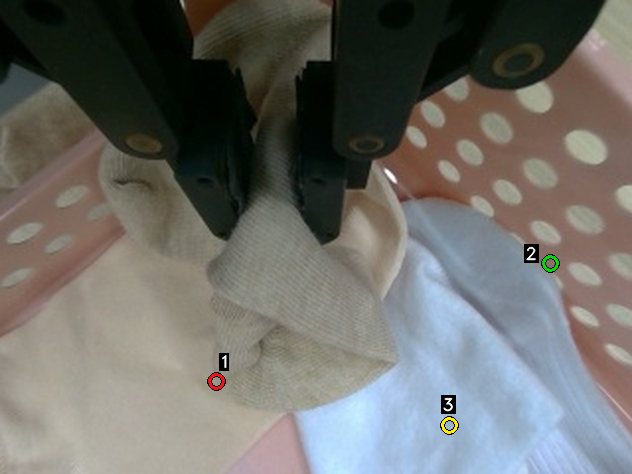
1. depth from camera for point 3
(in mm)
It's about 119 mm away.
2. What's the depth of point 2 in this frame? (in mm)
125 mm.
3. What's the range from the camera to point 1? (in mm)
Approximately 138 mm.
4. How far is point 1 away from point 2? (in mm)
roughly 109 mm
